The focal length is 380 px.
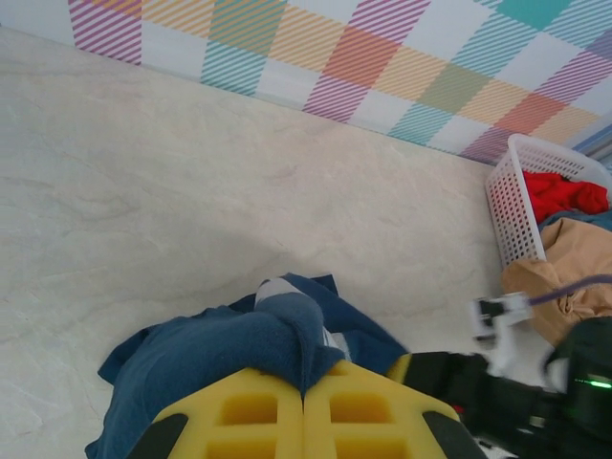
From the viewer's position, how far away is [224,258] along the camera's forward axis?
48.2 centimetres

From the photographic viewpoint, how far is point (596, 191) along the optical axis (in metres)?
0.701

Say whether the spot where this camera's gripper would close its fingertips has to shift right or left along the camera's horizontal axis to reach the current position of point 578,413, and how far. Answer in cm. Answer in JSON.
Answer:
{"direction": "right", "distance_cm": 18.3}

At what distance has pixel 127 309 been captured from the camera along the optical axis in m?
0.416

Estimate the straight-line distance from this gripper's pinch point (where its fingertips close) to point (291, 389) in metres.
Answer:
0.022

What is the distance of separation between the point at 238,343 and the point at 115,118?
516 mm

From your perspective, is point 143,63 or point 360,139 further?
point 360,139

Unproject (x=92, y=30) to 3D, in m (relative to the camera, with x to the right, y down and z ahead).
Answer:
(-0.284, -0.274, 0.507)

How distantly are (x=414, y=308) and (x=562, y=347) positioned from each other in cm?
30.5

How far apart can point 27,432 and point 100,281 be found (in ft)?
0.498

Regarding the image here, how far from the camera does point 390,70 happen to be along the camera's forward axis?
0.579 metres

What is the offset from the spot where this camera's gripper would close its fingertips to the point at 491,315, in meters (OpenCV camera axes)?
(0.176, 0.043, 0.251)

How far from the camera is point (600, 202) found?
70.0 cm

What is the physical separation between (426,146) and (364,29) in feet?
0.933

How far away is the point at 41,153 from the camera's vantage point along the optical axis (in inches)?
17.76

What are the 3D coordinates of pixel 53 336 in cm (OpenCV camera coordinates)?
(-25.3, 10.8, 38.0)

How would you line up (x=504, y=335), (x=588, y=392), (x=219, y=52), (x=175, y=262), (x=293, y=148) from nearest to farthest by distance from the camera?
(x=588, y=392), (x=504, y=335), (x=175, y=262), (x=219, y=52), (x=293, y=148)

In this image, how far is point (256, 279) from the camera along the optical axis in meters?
0.486

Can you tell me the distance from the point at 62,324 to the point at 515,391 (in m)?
0.431

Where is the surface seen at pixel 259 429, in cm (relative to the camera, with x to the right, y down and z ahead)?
(-0.7, 3.2, 5.9)

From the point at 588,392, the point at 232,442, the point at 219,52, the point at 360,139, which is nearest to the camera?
the point at 232,442

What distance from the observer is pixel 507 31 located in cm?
52.3

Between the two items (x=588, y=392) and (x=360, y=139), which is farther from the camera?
(x=360, y=139)

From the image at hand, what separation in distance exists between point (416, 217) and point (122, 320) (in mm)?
468

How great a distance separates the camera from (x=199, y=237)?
0.481 metres

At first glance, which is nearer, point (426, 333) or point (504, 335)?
point (504, 335)

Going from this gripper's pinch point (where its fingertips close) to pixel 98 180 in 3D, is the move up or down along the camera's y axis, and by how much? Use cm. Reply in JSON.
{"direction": "up", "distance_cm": 9.8}
